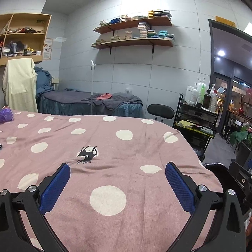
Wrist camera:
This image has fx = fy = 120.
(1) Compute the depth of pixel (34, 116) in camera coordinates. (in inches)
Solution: I'd estimate 25.7 in.
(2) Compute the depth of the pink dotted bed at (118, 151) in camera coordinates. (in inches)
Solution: I'd estimate 15.3 in.
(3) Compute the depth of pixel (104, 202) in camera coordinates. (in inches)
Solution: I'd estimate 7.2 in.
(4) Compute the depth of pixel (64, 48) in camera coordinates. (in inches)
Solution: I'd estimate 86.1 in.
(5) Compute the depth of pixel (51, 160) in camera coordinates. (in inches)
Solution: I'd estimate 11.5 in.
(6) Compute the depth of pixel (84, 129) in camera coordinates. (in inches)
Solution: I'd estimate 20.2 in.
